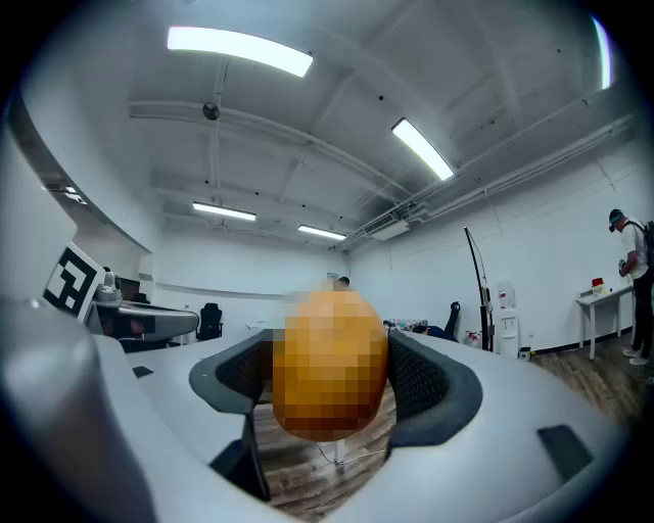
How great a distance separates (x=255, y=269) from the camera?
14.109 ft

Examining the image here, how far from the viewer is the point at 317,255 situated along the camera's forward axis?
5.43m

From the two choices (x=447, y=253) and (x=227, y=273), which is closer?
(x=447, y=253)

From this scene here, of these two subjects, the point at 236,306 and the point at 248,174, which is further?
the point at 236,306

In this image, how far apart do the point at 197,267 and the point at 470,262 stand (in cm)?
651.2

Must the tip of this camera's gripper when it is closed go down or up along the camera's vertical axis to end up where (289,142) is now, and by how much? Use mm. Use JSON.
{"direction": "up", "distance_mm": 1892}

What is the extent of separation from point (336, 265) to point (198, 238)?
4574 millimetres

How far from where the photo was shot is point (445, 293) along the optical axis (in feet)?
9.47

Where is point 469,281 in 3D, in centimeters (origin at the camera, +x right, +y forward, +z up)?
(287.0, 247.3, -51.4)

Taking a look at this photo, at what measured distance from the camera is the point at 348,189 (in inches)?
131.04

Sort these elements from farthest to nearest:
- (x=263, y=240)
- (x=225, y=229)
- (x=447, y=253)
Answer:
(x=263, y=240)
(x=225, y=229)
(x=447, y=253)

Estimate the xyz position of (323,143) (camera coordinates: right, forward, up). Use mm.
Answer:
(-65, 2114, 1760)

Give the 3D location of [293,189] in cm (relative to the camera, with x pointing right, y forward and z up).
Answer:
(-75.5, 327.1, 149.0)

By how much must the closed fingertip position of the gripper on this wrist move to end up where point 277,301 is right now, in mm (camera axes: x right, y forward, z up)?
(-1489, 4300, -1315)

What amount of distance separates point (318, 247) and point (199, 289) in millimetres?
3924

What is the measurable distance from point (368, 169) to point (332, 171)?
0.66m

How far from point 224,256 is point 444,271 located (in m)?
5.61

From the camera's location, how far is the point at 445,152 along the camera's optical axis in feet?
7.29

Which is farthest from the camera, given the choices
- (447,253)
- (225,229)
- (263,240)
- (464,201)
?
(263,240)

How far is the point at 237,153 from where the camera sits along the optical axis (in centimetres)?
225.0

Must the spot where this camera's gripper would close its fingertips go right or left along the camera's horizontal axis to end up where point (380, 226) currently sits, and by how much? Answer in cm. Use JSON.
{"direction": "right", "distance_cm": 131.4}

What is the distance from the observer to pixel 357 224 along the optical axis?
15.593ft

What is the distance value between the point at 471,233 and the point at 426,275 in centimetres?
138.5

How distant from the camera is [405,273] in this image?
3.85 meters

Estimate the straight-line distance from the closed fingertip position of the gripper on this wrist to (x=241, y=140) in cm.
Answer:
293.4

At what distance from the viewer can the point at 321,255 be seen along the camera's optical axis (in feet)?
18.07
